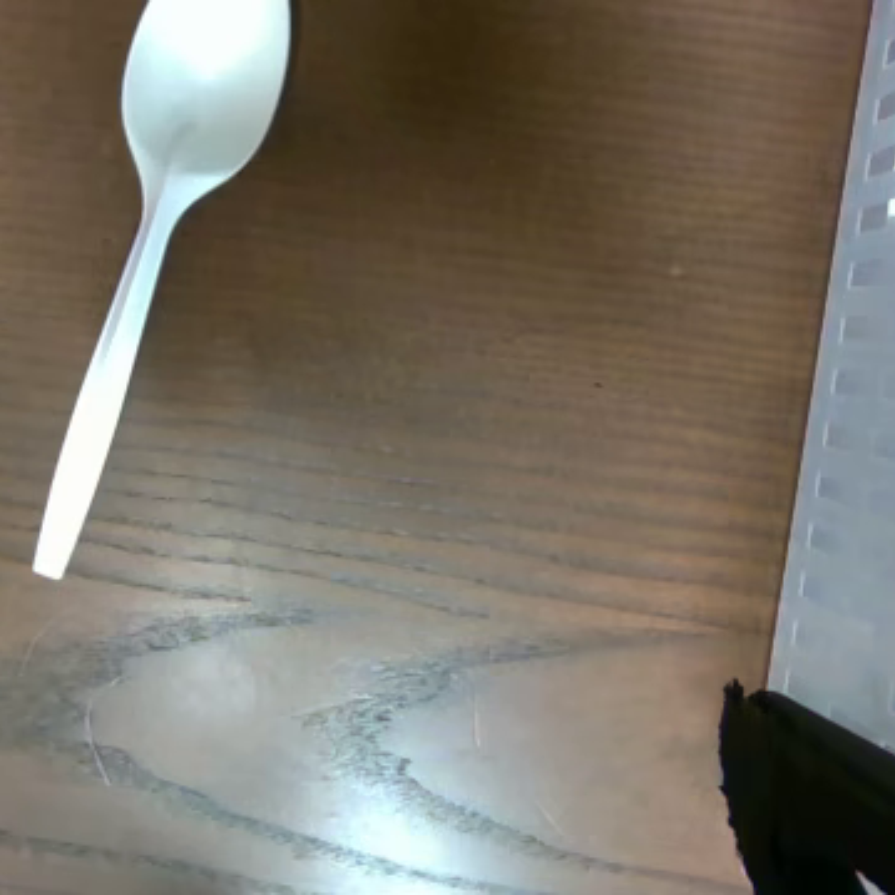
If the end effector travels 12 inches straight along where it's pointed, does it stop short of the spoon @ [207, 63]?
Answer:
No
How far apart sideways are the gripper tips and the spoon @ [207, 63], and in what direction?
Answer:
Just about 1.2 inches left.
Compute the up-down displacement of the spoon @ [207, 63] from the gripper's pointing axis in the gripper's own frame.
Answer:
A correction of 2.8 inches up.
